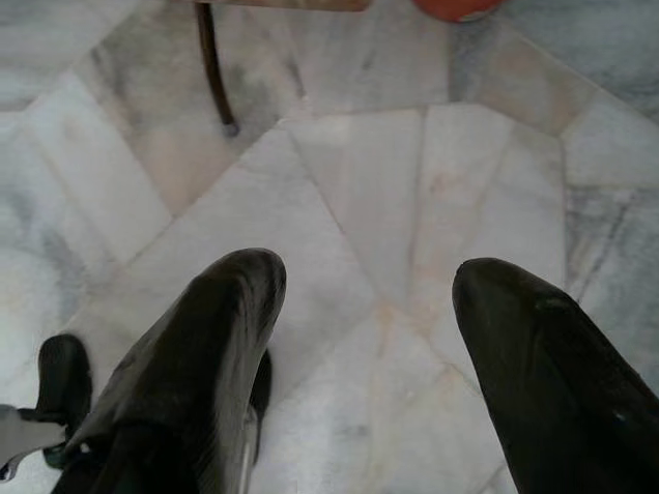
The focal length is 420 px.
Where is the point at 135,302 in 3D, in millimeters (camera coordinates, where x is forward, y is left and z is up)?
(649, 303, -88)

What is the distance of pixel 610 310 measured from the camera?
666 mm

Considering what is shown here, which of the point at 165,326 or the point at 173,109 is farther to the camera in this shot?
the point at 173,109

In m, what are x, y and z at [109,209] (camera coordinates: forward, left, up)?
(0.664, 0.352, 0.059)

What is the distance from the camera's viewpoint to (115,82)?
683mm

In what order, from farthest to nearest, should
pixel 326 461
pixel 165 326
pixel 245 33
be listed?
pixel 245 33
pixel 326 461
pixel 165 326

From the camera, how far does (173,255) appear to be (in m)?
0.658

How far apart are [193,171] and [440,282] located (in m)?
0.433

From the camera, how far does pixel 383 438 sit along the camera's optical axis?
2.076 ft

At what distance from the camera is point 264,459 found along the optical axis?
0.630m

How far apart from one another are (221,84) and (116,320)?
0.392 meters

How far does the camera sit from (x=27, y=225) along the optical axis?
0.661 m

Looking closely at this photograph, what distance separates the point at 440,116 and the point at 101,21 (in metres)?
0.589

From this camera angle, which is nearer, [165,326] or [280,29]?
[165,326]

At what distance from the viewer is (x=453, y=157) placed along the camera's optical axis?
67.9 cm

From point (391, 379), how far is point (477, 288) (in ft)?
1.922

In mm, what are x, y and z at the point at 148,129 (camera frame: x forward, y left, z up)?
(675, 295, 190)

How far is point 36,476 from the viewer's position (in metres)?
0.625

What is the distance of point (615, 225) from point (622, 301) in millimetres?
125

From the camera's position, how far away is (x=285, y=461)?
0.630 metres

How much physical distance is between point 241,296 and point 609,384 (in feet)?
0.188

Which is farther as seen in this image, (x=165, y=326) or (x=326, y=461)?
(x=326, y=461)

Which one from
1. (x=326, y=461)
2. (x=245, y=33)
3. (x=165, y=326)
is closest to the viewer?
(x=165, y=326)
